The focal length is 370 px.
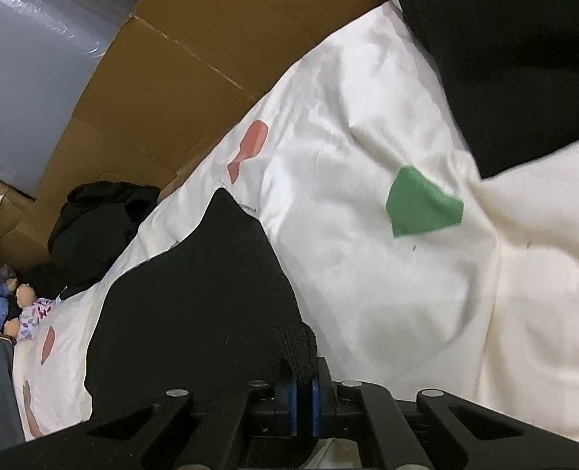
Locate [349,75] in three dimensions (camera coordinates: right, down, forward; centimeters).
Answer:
(5.0, -13.8, 29.9)

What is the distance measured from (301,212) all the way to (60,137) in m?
0.585

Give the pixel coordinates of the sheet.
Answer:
(410, 314)

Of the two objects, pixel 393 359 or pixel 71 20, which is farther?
pixel 71 20

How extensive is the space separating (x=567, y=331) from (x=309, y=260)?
0.171 metres

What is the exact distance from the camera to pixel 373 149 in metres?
0.241

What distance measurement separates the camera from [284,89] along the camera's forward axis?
38.5 cm

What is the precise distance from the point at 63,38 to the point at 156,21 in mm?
216

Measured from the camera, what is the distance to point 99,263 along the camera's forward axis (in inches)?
24.21

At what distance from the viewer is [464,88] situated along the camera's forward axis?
187 mm

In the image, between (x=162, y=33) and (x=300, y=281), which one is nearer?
(x=300, y=281)

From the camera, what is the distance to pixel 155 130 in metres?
0.552

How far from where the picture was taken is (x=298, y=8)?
0.383 m

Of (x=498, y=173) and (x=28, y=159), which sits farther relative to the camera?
(x=28, y=159)

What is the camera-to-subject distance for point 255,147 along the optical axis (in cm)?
38.1

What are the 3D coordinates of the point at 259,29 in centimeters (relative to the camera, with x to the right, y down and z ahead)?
(-3.8, -25.4, 41.0)

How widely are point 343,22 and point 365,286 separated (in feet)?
1.122

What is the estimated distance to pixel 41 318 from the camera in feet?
2.541

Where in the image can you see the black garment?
(199, 309)
